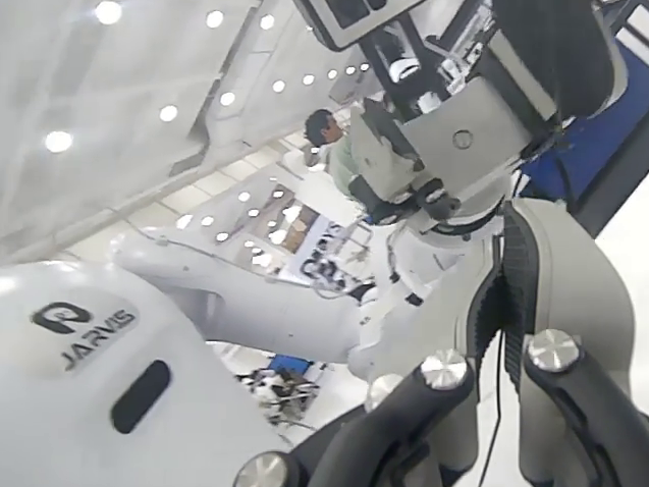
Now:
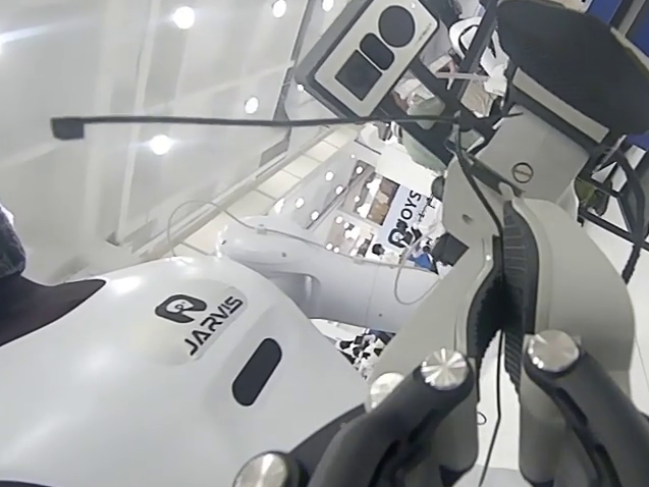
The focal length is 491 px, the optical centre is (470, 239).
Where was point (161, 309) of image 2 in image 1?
[38, 316]
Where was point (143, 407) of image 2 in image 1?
[2, 424]
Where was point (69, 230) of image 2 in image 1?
out of view
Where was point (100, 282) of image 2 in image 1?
out of view
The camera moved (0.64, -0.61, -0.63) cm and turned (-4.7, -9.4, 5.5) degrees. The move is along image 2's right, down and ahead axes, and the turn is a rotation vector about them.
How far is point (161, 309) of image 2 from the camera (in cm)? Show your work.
Match in image 1: (38, 316)
Lens distortion: too large to triangulate
Depth by eye: about 38.0 cm
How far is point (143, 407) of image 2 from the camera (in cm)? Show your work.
Match in image 1: (2, 424)
Lens distortion: too large to triangulate
Depth by eye: about 32.7 cm
